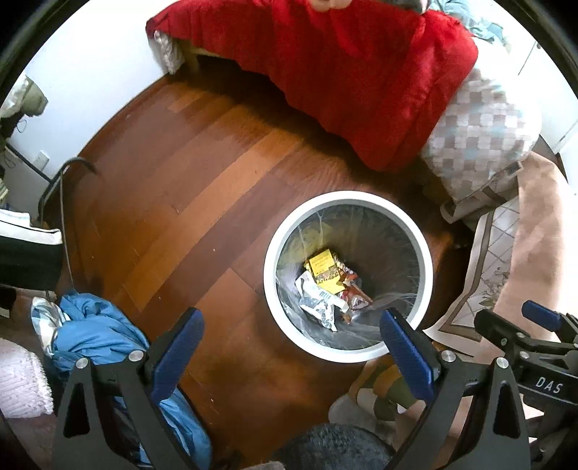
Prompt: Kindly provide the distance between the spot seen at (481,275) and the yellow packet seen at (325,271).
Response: about 0.358 m

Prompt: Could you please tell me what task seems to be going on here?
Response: A gripper seems to be putting rubbish into a bin or reaching into it.

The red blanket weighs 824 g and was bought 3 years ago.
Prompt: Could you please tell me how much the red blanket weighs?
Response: 824 g

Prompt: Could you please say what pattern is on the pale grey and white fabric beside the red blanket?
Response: A checked pattern

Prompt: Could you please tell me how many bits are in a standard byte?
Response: Eight bits

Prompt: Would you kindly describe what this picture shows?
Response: Seen from above, a gripper's dark jaws with blue pads reach towards a round, lined bin holding a few wrappers on a reddish-brown wooden floor, with a red blanket and other fabrics around it.

